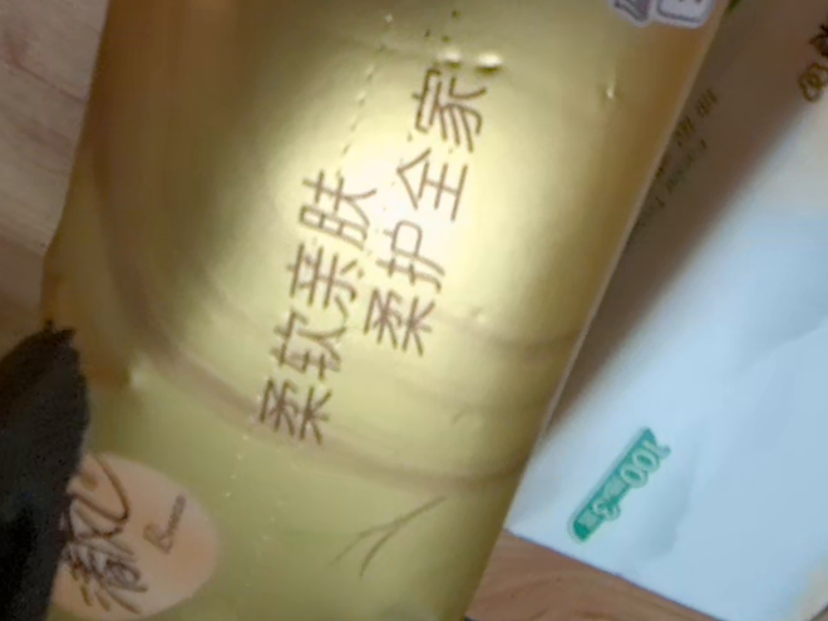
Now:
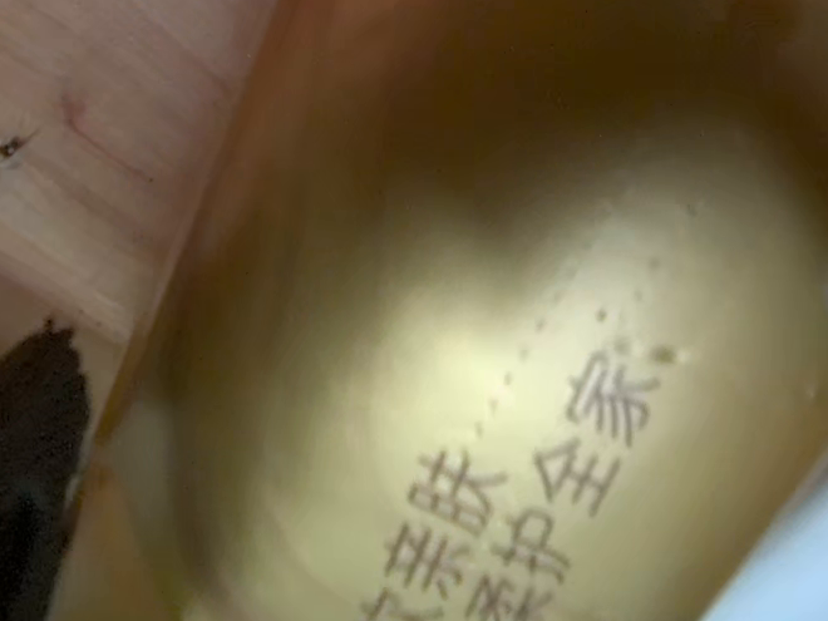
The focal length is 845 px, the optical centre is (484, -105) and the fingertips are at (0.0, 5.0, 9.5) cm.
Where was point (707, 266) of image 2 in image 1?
out of view
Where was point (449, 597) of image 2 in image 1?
[348, 313]
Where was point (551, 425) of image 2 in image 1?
[404, 138]
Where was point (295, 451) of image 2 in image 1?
[203, 197]
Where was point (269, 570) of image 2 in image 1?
[196, 306]
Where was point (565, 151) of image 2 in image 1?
out of view
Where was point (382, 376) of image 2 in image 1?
[262, 119]
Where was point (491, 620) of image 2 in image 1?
[387, 333]
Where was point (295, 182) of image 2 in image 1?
out of view
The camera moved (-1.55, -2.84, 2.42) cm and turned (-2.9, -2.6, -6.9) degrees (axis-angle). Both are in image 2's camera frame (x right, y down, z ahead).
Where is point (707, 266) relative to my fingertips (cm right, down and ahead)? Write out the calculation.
Same point in image 1: out of view, so can't triangulate
Depth by eye ~ 8.4 cm
Right of the camera ~ 2.2 cm
Down from the camera ~ 3.4 cm
Offset = (right, down, depth) - fingertips = (2.2, 3.4, 8.4) - (0.0, 5.0, 9.5) = (2.2, -1.6, -1.1) cm
Between the fingers? no
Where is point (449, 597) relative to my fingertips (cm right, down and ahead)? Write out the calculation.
Same point in image 1: (348, 313)
Lens distortion: small
With the camera's turn undone = (348, 313) rotated by (2.9, 2.6, 6.9) degrees = (345, 242)
Disparity in y = 242 - 597 = -355 px
Pixels from centre = 242 - (-105) = 347 px
Depth = (focal length * move down - pixels from centre * move ahead) / disparity = (845 * (-2.84) - 347 * 2.42) / (-355) = (-2399.8 - 839.74) / (-355) = -3239.54 / (-355) = 9.1 cm
Right of the camera ~ -0.4 cm
Down from the camera ~ 7.1 cm
Offset = (right, down, depth) - fingertips = (-0.4, 7.1, 9.1) - (0.0, 5.0, 9.5) = (-0.4, 2.1, -0.4) cm
Between the fingers? maybe
